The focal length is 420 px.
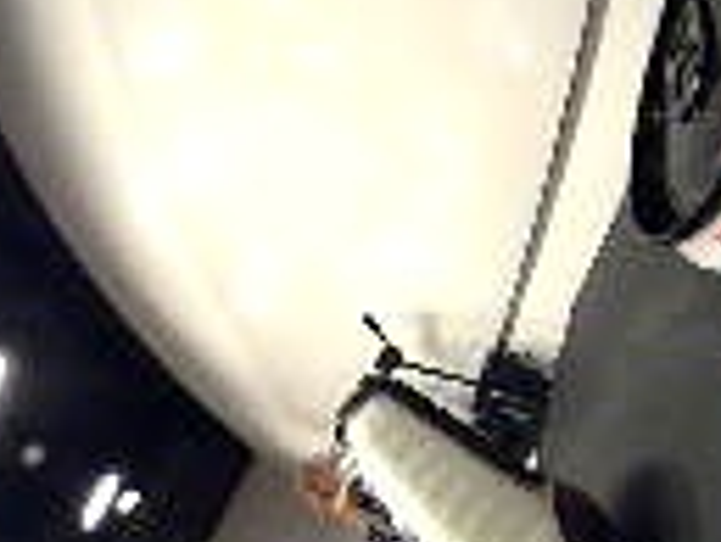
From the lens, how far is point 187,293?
2447 mm

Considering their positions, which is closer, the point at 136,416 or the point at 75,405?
the point at 75,405

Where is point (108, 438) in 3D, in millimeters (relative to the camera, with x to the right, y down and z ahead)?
(-2789, 1948, 4448)

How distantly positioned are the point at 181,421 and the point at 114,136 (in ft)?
15.587

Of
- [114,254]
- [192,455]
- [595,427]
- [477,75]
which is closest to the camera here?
[595,427]

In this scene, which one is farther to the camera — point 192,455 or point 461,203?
point 192,455

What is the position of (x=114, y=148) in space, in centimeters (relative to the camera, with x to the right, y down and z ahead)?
(-104.1, -45.7, 164.6)

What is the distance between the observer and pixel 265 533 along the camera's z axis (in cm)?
545.6

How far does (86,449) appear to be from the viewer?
4172 millimetres

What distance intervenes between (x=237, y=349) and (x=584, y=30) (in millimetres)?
2635

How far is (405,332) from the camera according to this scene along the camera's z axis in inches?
61.32

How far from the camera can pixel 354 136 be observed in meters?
0.962

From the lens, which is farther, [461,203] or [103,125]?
[103,125]

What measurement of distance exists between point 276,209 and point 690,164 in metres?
1.349

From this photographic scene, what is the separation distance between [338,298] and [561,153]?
3.354 ft

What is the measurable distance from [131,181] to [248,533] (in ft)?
17.789

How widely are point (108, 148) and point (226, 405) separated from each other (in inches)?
137.08

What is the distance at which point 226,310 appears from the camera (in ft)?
7.583

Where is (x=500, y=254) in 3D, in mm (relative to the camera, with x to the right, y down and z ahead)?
(341, -33, 1030)

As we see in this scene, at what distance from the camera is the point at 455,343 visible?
4.807 feet

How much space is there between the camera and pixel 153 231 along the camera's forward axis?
2046 millimetres

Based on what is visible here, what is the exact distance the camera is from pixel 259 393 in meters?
3.429

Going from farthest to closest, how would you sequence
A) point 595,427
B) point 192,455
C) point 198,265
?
point 192,455 → point 198,265 → point 595,427
